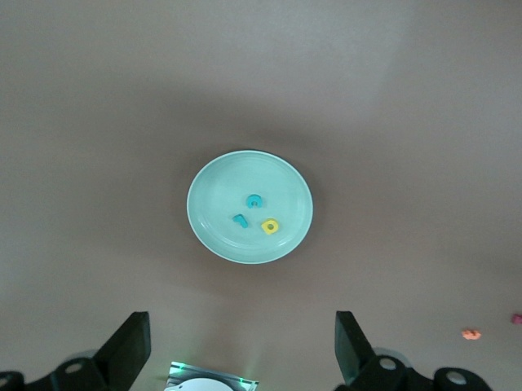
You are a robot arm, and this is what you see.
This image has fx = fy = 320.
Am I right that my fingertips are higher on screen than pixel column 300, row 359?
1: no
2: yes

2

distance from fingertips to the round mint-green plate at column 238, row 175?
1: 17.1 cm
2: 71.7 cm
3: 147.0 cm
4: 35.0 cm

4

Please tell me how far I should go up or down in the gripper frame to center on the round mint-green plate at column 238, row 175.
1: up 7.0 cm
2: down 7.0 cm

1

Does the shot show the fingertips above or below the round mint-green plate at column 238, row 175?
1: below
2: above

1

